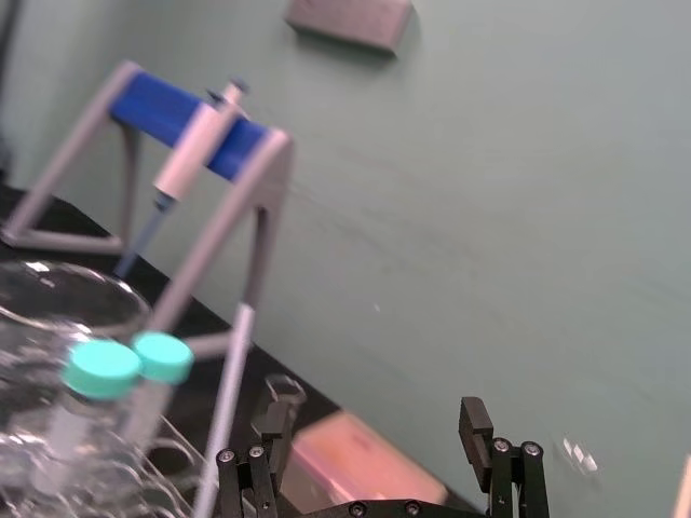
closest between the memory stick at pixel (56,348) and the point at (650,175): Not in this picture
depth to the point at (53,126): 132 centimeters
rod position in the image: (225,410)
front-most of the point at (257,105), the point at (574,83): The point at (574,83)
